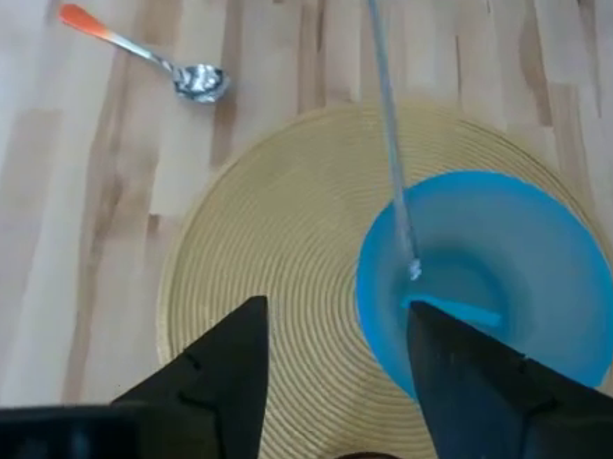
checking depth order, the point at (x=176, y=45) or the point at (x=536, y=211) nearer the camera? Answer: The point at (x=536, y=211)
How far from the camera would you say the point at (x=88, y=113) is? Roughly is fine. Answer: 40 centimetres
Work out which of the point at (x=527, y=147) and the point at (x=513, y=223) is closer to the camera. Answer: The point at (x=513, y=223)
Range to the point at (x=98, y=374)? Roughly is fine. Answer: 33 centimetres
